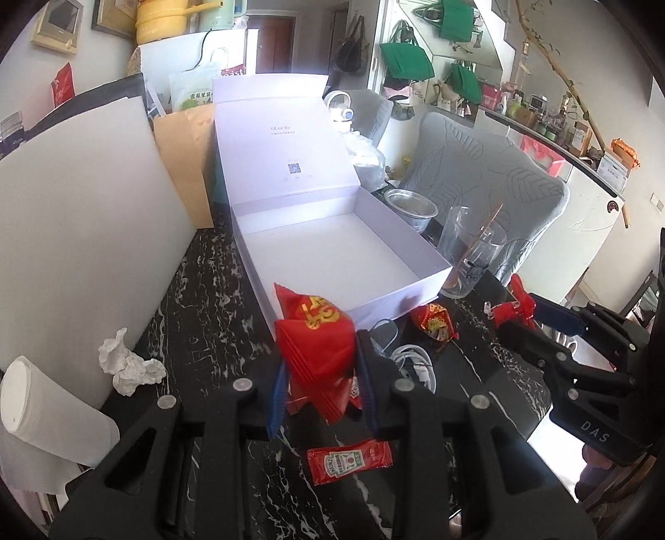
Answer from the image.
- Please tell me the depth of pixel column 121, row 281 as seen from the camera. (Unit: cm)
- 21.2 centimeters
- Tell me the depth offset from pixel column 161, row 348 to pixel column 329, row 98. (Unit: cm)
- 30.3 centimeters
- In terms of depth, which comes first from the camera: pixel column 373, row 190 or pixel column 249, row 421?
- Pixel column 249, row 421
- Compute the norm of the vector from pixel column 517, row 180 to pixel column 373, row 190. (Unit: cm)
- 35.4 centimeters
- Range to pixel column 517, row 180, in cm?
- 44.0 centimeters
